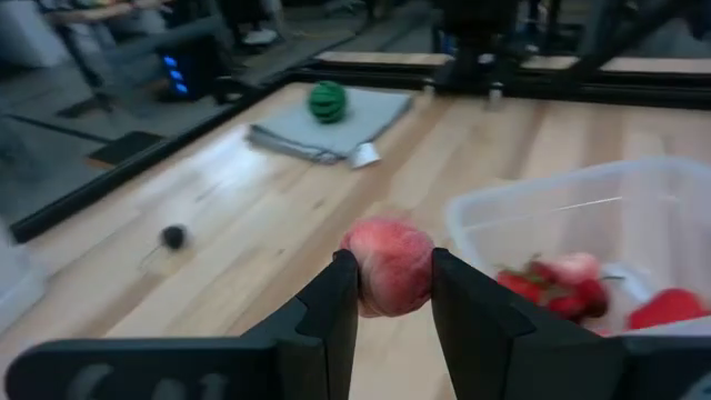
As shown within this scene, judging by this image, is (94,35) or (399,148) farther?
(94,35)

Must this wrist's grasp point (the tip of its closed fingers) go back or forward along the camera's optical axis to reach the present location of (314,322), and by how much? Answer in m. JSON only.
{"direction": "back", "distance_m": 0.046}

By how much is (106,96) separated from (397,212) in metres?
4.178

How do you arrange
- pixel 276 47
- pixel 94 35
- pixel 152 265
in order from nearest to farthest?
pixel 152 265 → pixel 94 35 → pixel 276 47

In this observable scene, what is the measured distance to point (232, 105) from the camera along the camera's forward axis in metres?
0.646

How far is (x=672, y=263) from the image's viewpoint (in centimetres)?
26.1

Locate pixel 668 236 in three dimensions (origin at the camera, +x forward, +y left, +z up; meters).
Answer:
(0.256, -0.223, -0.023)

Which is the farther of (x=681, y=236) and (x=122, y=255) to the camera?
(x=122, y=255)

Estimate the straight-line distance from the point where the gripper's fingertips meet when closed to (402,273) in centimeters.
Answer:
1.0

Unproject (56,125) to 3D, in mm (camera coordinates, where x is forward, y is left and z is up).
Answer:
(3221, 2748, 712)

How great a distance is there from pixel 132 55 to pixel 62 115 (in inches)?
48.07

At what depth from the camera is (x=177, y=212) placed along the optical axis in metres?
0.428

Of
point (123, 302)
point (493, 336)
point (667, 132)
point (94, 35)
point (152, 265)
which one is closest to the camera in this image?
point (493, 336)

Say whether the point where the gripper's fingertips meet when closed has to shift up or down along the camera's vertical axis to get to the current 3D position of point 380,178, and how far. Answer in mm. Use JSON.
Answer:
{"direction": "up", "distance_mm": 49}

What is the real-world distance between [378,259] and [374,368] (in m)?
0.175

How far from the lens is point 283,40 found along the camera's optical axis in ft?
13.453

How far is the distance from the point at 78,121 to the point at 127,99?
464 millimetres

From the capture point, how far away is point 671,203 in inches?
9.72

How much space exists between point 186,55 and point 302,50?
3.848 feet

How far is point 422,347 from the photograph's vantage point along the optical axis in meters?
0.254

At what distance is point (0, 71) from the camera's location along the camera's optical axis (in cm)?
425.8

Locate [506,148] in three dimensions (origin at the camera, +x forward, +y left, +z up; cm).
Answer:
(44.0, -18.0, 6.8)

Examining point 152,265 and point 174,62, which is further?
point 174,62

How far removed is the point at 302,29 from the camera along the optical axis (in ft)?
14.278

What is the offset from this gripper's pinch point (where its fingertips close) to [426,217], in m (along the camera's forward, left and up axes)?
(0.252, -0.057, 0.005)

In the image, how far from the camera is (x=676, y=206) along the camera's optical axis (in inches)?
9.64

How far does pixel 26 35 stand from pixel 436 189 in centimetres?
504.8
